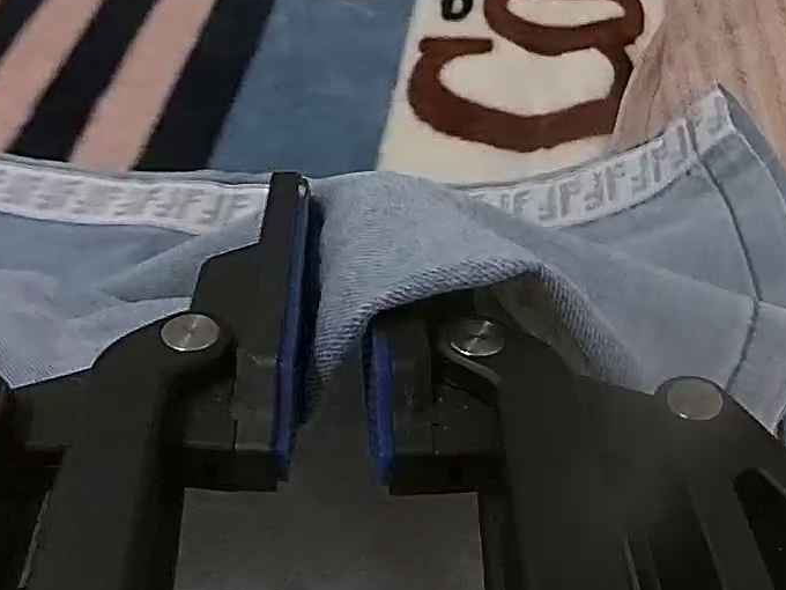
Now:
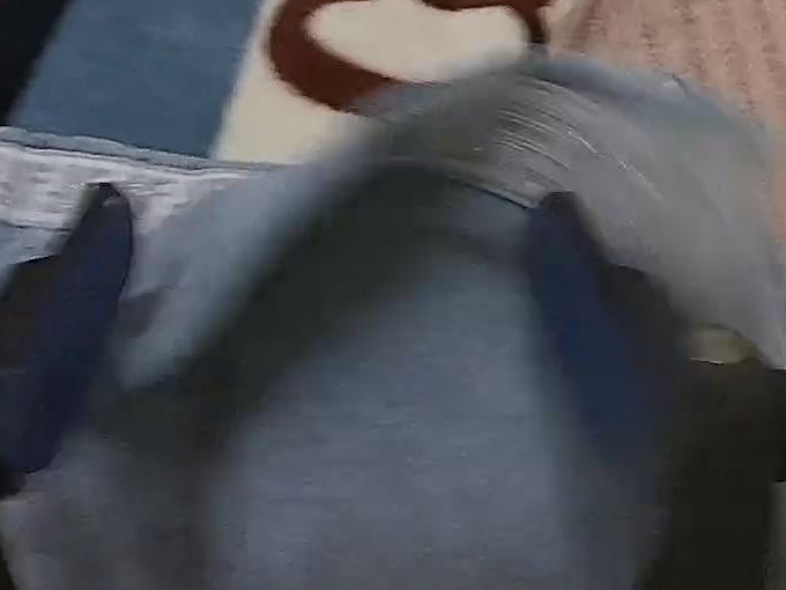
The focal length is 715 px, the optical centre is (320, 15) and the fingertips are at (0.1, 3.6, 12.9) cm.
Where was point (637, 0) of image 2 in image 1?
[695, 30]
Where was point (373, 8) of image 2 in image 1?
[492, 59]
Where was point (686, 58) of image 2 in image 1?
[731, 73]
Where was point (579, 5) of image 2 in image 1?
[656, 40]
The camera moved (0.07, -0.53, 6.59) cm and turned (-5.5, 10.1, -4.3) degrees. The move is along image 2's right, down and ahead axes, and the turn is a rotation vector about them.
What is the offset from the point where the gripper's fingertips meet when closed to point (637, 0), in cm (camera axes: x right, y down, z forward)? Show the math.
In image 1: (695, 30)
Lens distortion: too large to triangulate
Estimated depth ≈ 21.5 cm
Right of the camera ≈ 10.3 cm
Down from the camera ≈ -0.5 cm
Offset = (right, down, depth) - fingertips = (10.3, -0.5, 21.5) - (0.1, 3.6, 12.9) = (10.2, -4.1, 8.6) cm
Between the fingers? no
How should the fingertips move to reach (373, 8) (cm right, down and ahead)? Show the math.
In image 1: (492, 59)
Lens distortion: too large to triangulate
Estimated depth ≈ 26.0 cm
Right of the camera = (x - centre x) × depth / focal length = (373 - 320) × 26.0 / 715 = 1.9 cm
Down from the camera = (y - centre y) × depth / focal length = (8 - 15) × 26.0 / 715 = -0.3 cm
Offset = (right, down, depth) - fingertips = (1.9, -0.3, 26.0) - (0.1, 3.6, 12.9) = (1.8, -3.9, 13.1) cm
Between the fingers? no
